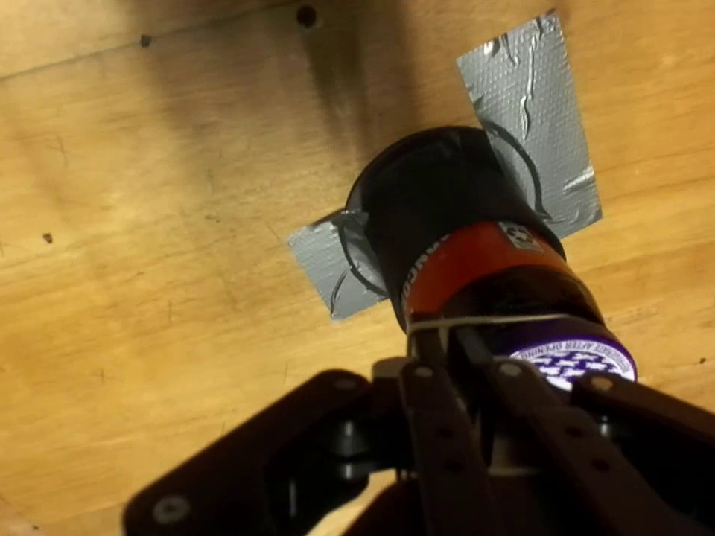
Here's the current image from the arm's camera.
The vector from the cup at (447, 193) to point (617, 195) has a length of 127 mm.
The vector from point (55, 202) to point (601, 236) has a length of 304 mm.
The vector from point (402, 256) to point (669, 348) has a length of 264 mm.
